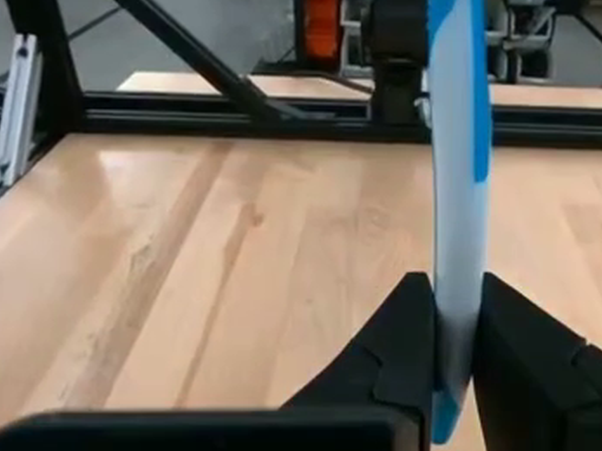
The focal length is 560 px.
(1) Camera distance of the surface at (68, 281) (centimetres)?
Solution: 44.7 centimetres
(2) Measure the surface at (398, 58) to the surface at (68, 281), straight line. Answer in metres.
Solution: 0.363 metres
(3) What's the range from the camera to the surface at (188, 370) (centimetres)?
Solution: 37.0 centimetres
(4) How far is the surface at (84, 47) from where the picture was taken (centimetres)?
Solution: 334.5 centimetres
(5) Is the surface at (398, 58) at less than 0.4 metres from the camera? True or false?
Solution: false
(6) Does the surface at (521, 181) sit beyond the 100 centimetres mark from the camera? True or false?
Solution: false
